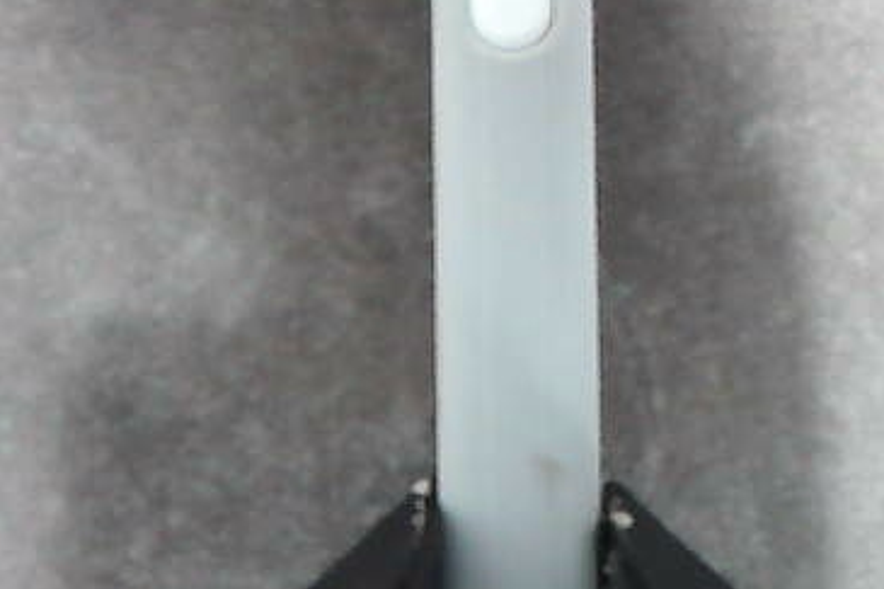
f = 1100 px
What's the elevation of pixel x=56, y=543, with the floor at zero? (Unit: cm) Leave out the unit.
0.0
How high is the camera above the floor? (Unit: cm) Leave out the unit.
14.1
